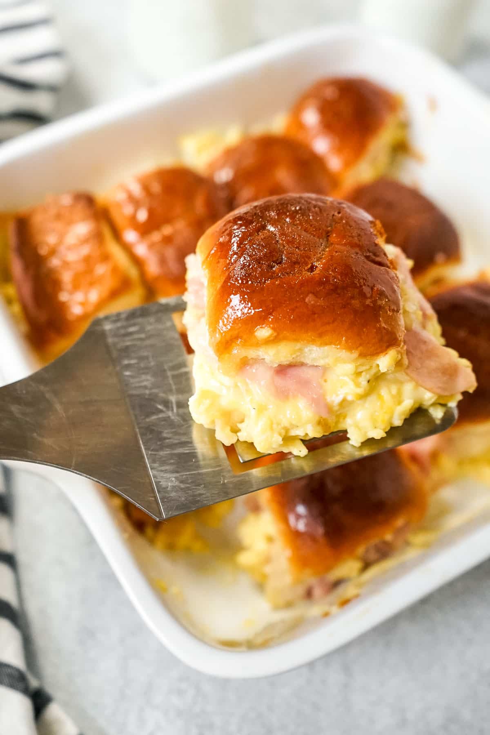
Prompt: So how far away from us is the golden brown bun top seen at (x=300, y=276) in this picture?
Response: 27.0 cm

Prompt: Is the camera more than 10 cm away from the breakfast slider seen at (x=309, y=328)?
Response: Yes

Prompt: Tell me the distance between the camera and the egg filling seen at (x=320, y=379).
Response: 27.4 cm

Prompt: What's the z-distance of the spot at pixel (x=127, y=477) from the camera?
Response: 29.0 cm

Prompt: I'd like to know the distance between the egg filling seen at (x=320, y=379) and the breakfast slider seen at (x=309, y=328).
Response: 1.6 cm

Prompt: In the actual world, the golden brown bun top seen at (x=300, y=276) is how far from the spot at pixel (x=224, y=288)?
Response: 2.1 cm

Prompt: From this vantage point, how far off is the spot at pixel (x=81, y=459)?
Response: 29.2 cm

